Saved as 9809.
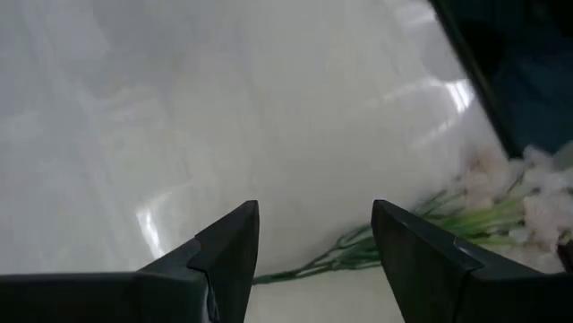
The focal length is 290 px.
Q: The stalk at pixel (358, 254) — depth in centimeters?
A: 25.2 centimetres
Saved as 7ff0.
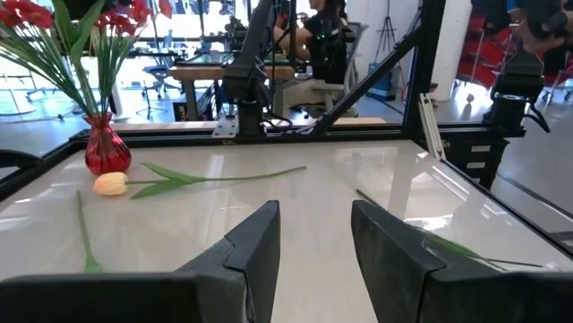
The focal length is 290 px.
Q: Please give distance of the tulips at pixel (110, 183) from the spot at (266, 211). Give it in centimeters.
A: 42.1 centimetres
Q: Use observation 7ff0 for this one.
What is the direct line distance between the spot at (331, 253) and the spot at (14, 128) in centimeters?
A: 439.2 centimetres
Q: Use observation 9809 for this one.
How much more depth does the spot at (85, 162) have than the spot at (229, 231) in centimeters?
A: 14.5 centimetres
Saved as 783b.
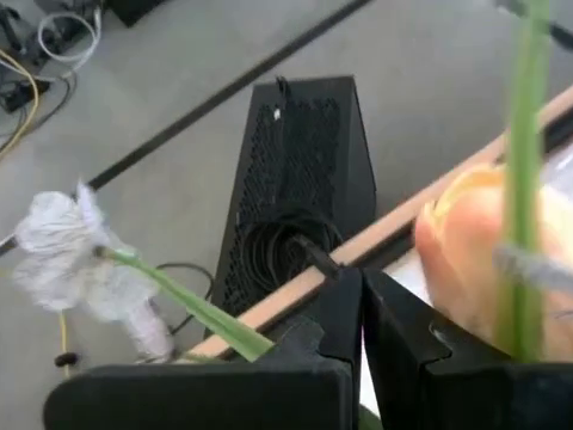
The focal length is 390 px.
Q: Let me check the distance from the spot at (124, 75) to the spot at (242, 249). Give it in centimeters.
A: 172.2 centimetres
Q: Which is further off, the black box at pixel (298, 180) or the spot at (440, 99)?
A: the spot at (440, 99)
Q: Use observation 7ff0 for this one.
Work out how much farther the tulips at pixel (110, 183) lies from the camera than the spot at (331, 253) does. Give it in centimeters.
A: 9.1 centimetres
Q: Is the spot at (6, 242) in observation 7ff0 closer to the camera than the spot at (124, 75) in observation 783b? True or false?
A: true
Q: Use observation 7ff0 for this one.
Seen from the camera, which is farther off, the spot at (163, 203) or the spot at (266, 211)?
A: the spot at (163, 203)
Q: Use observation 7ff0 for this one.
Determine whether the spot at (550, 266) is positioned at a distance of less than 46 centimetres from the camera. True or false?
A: true
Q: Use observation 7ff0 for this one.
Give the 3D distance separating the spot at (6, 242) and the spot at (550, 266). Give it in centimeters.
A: 62.7 centimetres
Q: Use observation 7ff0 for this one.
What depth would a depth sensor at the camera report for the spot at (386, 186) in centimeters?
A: 47.5 centimetres
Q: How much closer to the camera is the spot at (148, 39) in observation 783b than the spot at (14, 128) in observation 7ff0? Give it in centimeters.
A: 114.7 centimetres
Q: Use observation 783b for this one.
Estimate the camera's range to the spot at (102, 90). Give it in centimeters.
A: 208.4 centimetres
